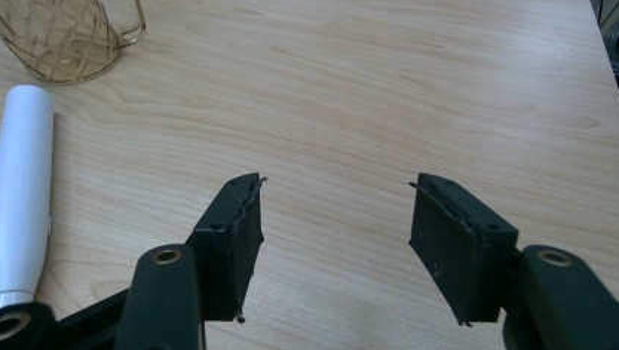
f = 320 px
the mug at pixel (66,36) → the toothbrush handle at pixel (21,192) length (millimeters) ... 130
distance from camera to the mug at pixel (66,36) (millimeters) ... 232
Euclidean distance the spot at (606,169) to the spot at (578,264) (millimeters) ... 191
